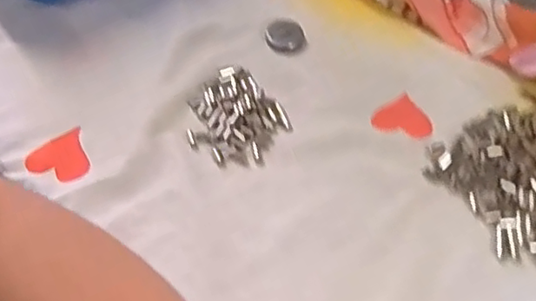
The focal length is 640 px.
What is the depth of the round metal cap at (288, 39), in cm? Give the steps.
Edge pixels: (264, 37), (306, 37)
Actual size ≈ 3.4 cm
Size in pixels = 306 - 264 = 42 px
Depth = focal length * actual size / size in pixels = 640 * 3.4 / 42 = 51.8 cm
